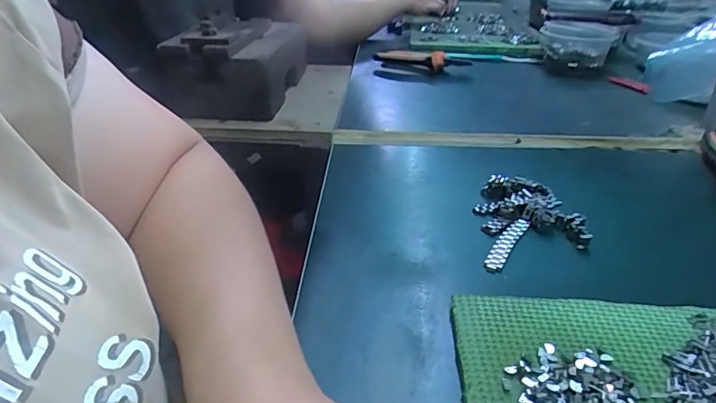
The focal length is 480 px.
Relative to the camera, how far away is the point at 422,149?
517 millimetres

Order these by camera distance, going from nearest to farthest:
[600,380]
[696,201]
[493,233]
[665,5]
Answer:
[600,380], [493,233], [696,201], [665,5]

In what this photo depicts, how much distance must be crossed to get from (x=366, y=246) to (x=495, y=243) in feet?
0.32

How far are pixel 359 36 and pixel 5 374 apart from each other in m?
1.18

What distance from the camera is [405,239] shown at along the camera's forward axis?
0.37m

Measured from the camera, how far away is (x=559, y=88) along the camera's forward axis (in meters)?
0.75

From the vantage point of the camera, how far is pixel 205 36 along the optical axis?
0.59 m

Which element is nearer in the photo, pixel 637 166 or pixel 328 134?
pixel 637 166

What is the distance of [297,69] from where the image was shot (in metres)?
0.77

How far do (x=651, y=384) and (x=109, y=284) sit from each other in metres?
0.26

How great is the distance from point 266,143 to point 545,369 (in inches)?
17.43

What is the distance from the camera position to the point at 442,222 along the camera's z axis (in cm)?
39.0

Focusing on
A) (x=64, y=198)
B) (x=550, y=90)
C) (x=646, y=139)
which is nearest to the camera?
(x=64, y=198)

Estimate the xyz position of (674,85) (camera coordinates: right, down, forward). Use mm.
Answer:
(430, -158, 647)

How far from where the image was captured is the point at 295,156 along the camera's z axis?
586 mm

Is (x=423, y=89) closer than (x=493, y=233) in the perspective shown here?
No

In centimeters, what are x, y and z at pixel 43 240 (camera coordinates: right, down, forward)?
(-11.8, 1.5, 17.8)

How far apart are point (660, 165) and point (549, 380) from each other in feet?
1.20

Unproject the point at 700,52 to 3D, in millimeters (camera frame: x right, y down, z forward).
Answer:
(431, -188, 598)

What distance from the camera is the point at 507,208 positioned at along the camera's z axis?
1.280 ft

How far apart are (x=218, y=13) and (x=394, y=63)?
305mm

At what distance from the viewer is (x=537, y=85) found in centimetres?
76.1
